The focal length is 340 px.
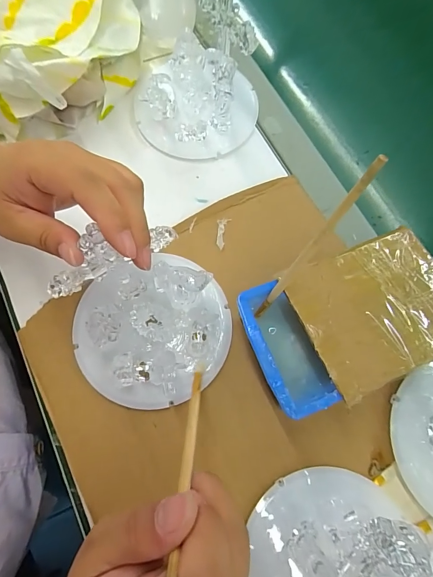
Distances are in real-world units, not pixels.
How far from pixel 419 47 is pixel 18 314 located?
1.736ft

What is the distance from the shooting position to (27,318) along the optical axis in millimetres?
297

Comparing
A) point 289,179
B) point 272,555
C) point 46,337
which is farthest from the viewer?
point 289,179

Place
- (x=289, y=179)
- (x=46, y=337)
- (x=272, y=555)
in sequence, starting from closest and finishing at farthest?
(x=272, y=555) < (x=46, y=337) < (x=289, y=179)

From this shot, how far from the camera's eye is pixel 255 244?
323 mm

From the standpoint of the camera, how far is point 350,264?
0.846ft

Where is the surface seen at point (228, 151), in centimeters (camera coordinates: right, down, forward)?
(1.2, -14.3, 35.3)

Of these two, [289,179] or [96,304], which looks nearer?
[96,304]

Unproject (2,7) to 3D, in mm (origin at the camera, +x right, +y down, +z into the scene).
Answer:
(-214, -281, 339)

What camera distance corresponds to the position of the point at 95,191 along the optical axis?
0.171 metres

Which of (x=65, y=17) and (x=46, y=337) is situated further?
(x=65, y=17)

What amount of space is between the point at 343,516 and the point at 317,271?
178 millimetres

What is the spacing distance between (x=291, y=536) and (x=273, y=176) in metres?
0.305

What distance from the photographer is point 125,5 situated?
0.356 meters

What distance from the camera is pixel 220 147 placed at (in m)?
0.351

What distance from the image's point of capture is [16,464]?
0.246 meters

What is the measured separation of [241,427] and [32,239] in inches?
7.97

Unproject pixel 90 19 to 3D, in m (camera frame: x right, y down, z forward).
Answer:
(-0.126, -0.268, 0.338)

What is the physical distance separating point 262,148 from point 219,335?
0.670 feet

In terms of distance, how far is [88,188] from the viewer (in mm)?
170

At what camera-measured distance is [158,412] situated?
27.3 cm

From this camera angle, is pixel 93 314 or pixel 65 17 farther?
pixel 65 17

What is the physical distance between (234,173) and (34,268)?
21.5cm
